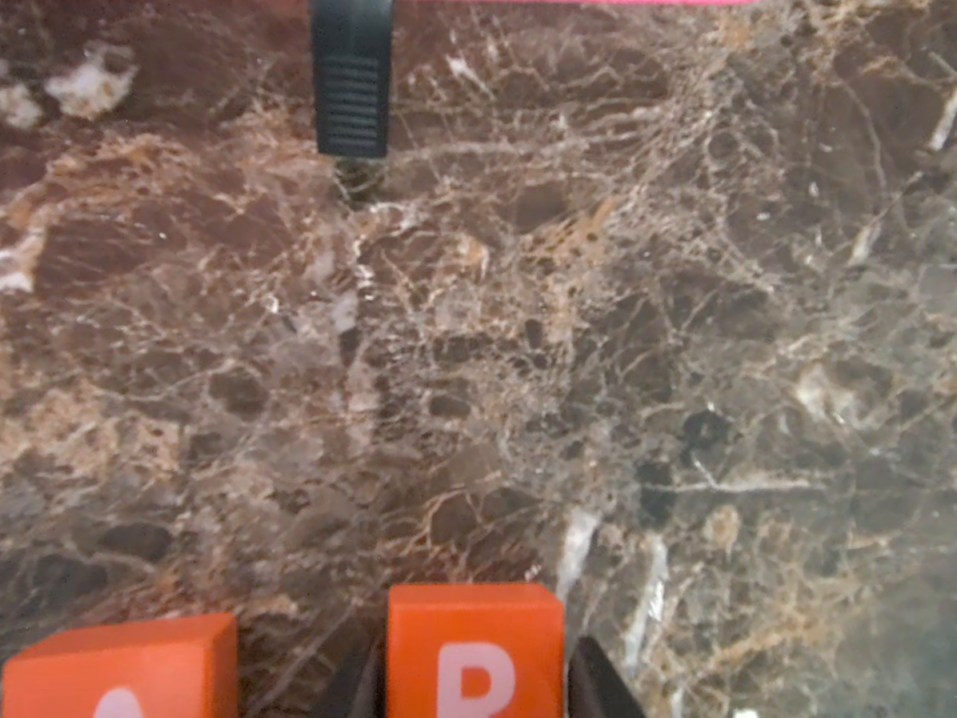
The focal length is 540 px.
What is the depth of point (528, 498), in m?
0.108
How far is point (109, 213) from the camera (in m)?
0.104
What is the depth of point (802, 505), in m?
0.117
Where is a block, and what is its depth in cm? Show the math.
Pixel: (476, 639)
Edge pixels: (386, 703), (563, 703)
Apparent span = 563 - 386 = 177 px
True span ≈ 2.8 cm
Depth = focal length × true span / apparent span = 540 × 2.8 / 177 = 8.5 cm
